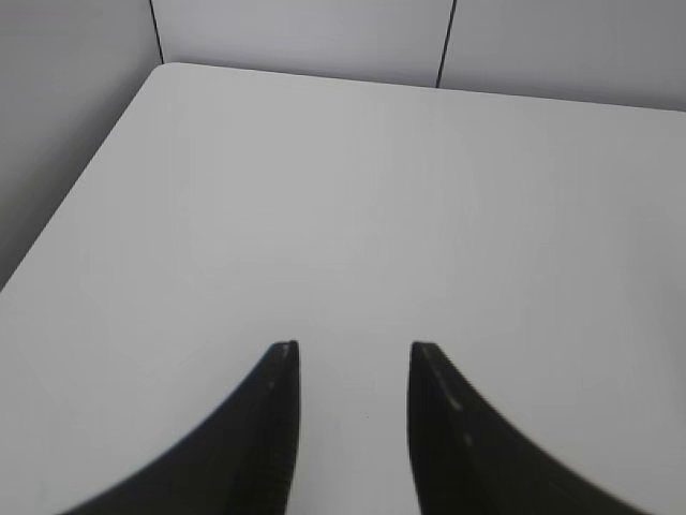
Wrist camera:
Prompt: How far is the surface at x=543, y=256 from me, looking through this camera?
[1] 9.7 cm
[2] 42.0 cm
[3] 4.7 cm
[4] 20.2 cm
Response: 2

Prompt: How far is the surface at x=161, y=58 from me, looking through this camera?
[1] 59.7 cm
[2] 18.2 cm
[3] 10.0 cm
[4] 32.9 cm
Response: 1

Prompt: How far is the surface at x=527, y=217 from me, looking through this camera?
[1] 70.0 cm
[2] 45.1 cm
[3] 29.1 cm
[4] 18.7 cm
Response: 2

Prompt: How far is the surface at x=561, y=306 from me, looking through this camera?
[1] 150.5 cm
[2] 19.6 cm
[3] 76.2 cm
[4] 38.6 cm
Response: 4

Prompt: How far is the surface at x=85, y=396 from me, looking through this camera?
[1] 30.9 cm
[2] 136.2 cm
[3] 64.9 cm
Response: 1

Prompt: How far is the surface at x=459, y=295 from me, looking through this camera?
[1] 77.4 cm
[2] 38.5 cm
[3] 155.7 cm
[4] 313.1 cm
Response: 2

